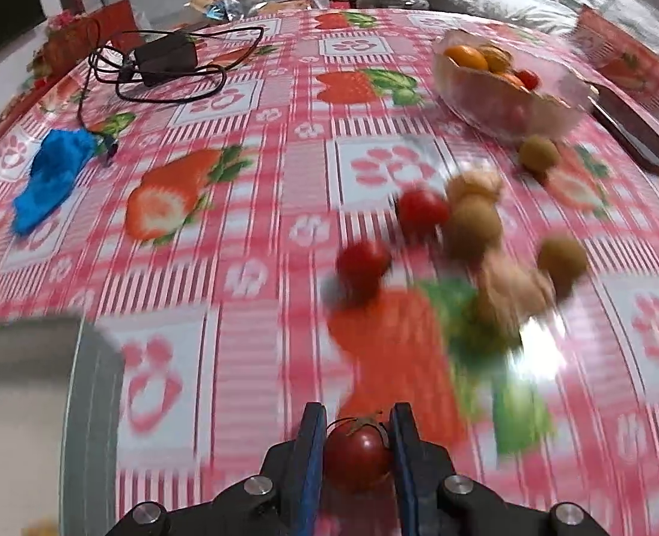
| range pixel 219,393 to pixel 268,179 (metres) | 0.124 |
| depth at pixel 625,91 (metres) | 0.326 |
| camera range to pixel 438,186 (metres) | 0.196 |
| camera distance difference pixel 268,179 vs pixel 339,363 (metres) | 0.071 |
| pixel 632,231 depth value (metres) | 0.174 |
